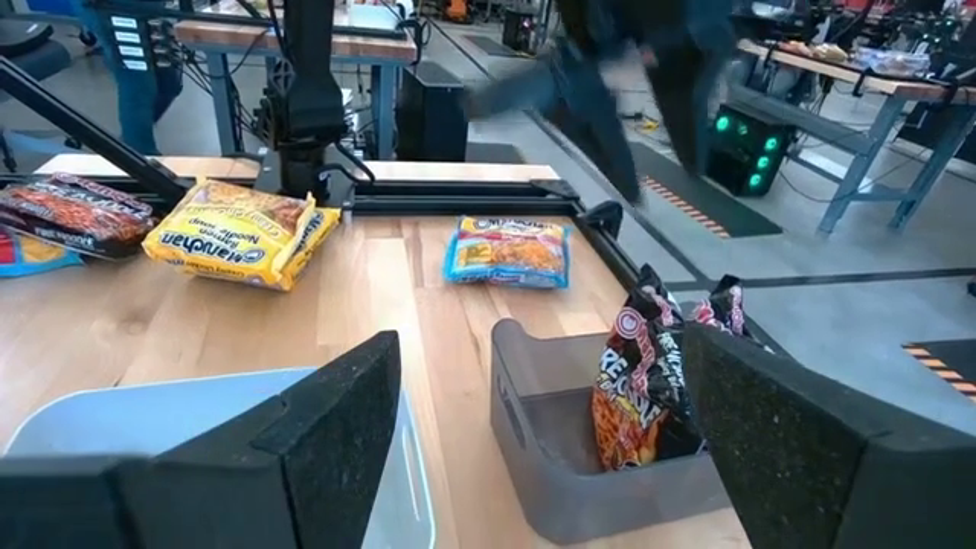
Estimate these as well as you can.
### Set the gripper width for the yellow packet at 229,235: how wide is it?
~125 mm

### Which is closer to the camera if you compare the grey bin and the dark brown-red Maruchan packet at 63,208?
the grey bin

